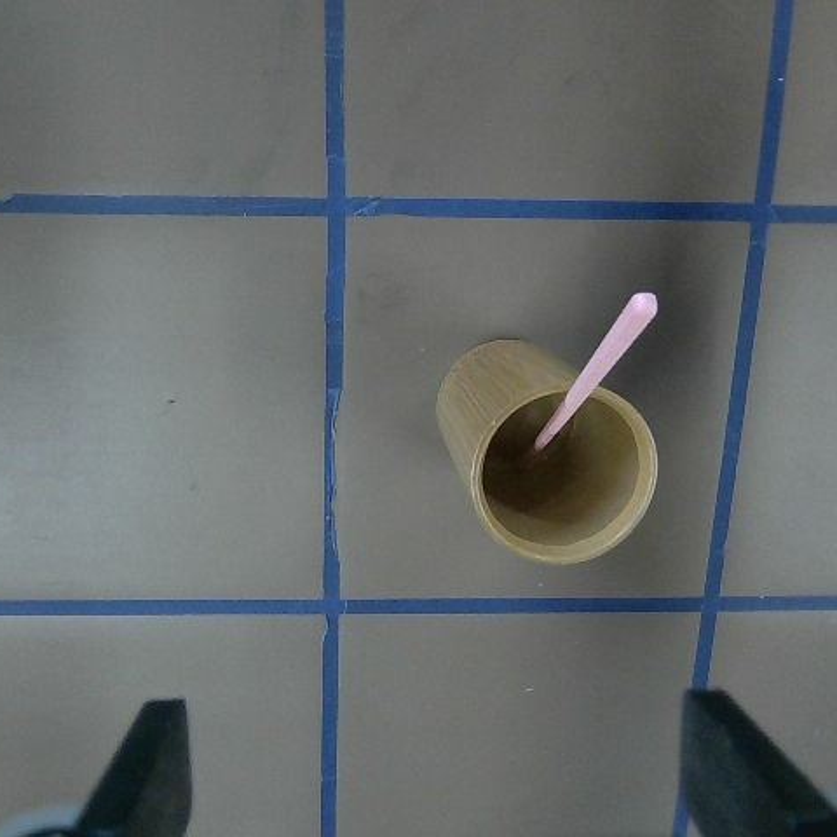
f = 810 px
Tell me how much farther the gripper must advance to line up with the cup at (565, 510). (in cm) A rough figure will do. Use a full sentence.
Ignoring sideways offset, the cup at (565, 510) is ahead of the fingertips along the gripper's axis by 23 cm.
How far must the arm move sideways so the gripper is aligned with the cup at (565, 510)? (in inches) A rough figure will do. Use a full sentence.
Measured left/right from the fingertips, the cup at (565, 510) sits 3 in right.
